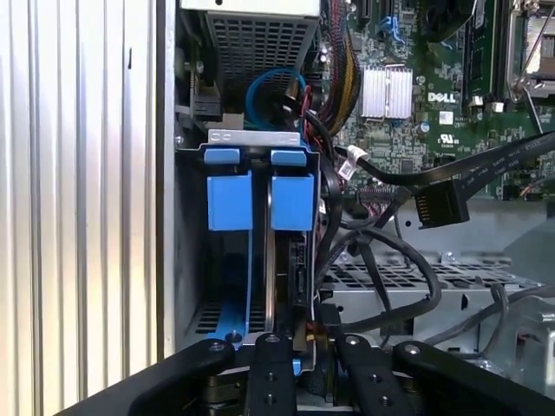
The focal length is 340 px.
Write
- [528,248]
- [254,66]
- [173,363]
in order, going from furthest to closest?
[528,248] > [254,66] > [173,363]

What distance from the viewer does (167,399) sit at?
9.1 cm

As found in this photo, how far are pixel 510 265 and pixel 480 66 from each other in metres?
0.172

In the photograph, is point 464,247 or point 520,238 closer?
point 520,238

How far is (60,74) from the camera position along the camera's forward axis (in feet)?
0.981

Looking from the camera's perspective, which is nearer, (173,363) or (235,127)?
(173,363)

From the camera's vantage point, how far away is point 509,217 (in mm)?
333

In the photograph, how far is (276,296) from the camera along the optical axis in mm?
174

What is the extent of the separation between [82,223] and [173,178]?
205mm

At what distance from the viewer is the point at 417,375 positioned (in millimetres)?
103

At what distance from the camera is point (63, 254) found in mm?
305

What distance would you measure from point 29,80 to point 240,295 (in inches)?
10.34

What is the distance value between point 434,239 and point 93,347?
1.101ft

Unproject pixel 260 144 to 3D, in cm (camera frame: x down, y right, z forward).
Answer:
(-3.2, -0.8, 16.3)

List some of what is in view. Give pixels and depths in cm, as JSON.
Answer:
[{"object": "black flat connector", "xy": [440, 204], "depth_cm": 10.9}, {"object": "disk", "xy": [291, 200], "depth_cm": 16.5}]

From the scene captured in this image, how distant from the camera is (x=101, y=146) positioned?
305 millimetres

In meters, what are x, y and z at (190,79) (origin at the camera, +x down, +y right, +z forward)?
(-0.067, -0.045, 0.174)

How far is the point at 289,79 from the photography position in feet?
0.724
